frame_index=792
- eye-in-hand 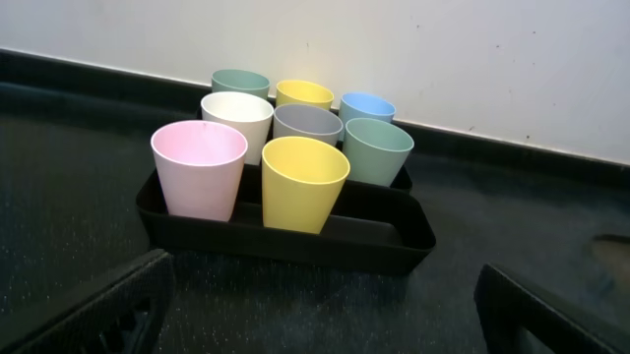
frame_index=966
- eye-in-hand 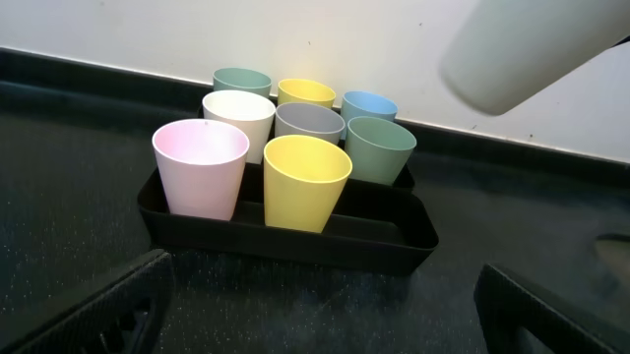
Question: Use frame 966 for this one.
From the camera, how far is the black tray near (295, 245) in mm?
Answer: 271 mm

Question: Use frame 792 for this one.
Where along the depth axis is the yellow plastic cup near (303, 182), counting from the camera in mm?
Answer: 247 mm

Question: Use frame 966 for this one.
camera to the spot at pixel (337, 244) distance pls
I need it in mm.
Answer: 270 mm

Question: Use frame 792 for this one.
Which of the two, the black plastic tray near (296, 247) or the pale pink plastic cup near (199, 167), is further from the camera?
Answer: The black plastic tray

